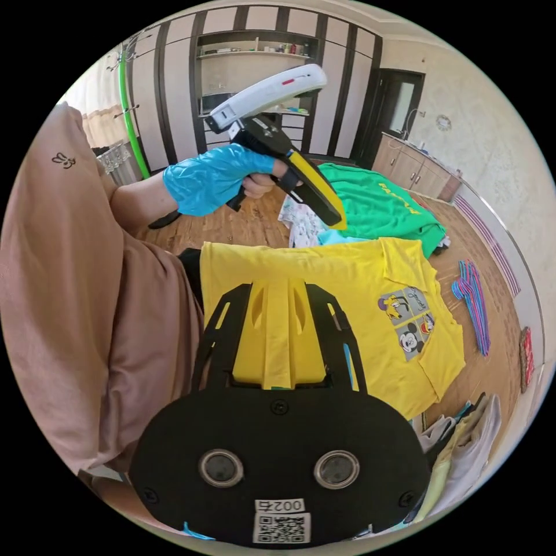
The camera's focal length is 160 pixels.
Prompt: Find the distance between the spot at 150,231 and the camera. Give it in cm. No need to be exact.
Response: 125 centimeters.

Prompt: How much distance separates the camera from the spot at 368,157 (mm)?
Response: 2099 millimeters.

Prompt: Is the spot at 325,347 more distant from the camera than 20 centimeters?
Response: No.

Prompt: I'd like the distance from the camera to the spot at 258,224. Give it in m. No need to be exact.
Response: 1.35 meters.

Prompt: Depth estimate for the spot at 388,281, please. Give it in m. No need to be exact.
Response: 0.39 meters.

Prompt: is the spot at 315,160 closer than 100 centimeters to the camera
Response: No.

